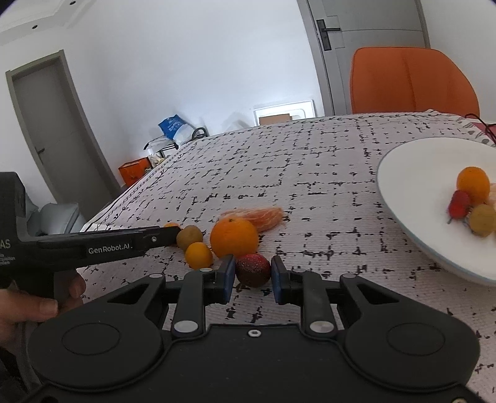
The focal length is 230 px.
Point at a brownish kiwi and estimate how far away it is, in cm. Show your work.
Pixel: (189, 237)
Edge pixels: (176, 244), (200, 230)
Size in the image = sqrt((200 - 176)**2 + (244 - 230)**2) = 28 px
True size ~ 2.8 cm
Distance = focal length * true size / size in the image = 230 * 2.8 / 28 = 23.0 cm
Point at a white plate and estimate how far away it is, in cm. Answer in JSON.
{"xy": [412, 174], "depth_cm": 18.9}
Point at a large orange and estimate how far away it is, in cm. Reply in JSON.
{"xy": [234, 237], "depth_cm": 18.0}
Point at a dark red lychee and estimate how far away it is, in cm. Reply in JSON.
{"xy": [253, 270], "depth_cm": 12.3}
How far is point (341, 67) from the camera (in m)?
1.29
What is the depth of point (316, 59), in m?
1.31
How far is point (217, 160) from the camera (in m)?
0.41
